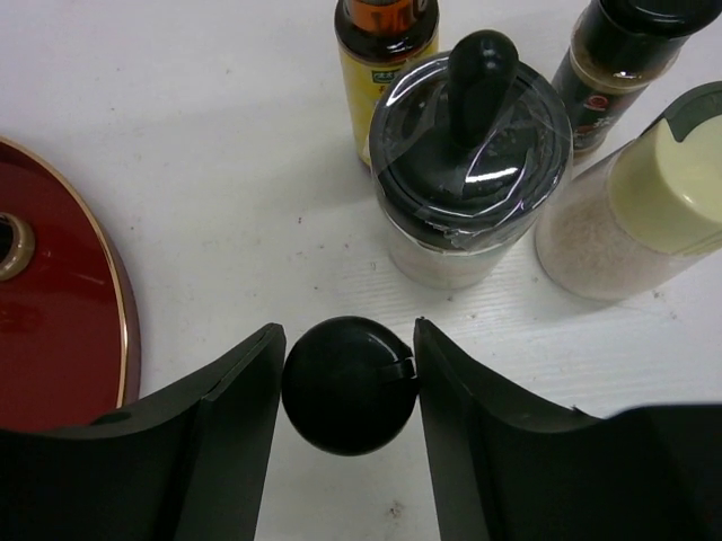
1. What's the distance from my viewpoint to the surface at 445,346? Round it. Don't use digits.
Five inches
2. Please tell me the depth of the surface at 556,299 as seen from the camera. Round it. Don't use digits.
Nine inches
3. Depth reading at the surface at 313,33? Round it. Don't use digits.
Eleven inches
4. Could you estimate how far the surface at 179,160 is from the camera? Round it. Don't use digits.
Eleven inches
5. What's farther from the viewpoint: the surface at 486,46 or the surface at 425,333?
The surface at 425,333
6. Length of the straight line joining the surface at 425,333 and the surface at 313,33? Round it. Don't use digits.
Nine inches
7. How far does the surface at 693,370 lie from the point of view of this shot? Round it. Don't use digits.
Eight inches
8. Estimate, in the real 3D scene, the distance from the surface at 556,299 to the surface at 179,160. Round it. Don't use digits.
Nine inches
